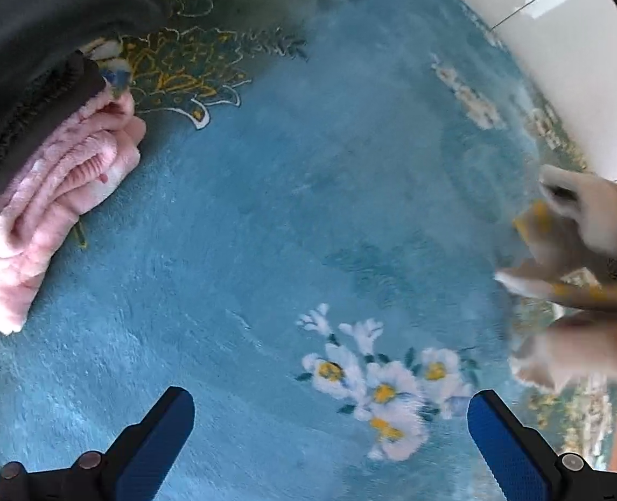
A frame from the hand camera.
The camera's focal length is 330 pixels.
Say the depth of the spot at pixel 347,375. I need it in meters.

0.306

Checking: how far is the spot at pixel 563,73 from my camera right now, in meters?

0.925

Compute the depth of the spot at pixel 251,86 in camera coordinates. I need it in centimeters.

35.2

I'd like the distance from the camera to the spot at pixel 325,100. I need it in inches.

15.6

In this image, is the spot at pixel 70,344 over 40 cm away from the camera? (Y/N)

N

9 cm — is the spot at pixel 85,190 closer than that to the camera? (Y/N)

N

